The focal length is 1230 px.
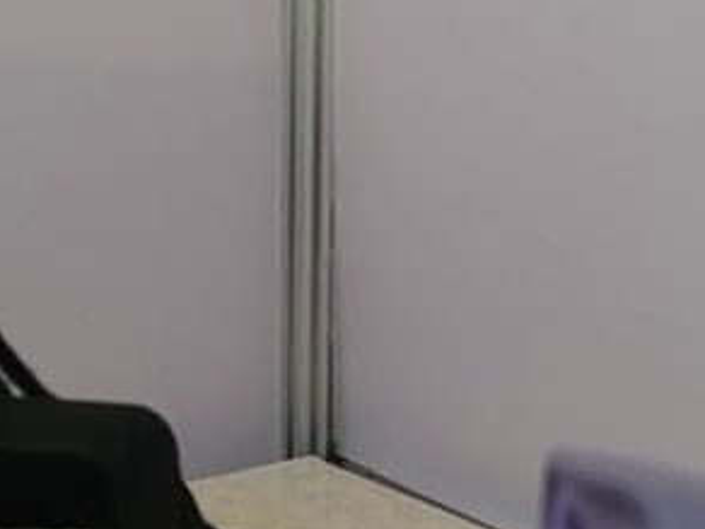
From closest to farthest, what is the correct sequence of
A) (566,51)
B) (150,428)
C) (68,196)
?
(150,428) → (566,51) → (68,196)

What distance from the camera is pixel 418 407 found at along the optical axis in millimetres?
948

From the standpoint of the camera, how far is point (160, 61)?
0.931 m

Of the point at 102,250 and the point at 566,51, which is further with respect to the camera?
the point at 102,250

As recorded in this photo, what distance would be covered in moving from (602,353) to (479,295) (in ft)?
0.394

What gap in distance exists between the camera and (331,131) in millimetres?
1006

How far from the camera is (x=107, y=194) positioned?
0.917 m

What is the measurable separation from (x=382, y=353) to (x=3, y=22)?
0.385m

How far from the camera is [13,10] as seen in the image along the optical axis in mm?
850

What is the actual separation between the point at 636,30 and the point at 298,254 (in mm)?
371

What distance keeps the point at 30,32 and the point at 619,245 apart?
43.5 cm

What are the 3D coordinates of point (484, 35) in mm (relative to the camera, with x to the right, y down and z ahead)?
(92, -162, 865)

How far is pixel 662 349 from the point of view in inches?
29.89

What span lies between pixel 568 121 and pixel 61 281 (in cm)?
38.5

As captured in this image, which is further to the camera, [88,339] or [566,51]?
[88,339]

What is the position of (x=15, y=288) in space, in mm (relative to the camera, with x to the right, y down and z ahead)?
(-244, 16, 879)

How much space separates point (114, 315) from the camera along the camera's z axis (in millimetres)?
934

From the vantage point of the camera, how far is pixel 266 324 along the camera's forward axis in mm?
1028

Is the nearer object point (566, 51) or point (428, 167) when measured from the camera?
point (566, 51)

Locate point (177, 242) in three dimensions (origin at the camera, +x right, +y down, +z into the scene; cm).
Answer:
(-13.7, -1.7, 96.1)

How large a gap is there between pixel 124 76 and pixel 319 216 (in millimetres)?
203

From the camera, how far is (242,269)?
1.005 meters

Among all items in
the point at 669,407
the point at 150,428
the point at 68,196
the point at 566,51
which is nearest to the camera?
the point at 150,428
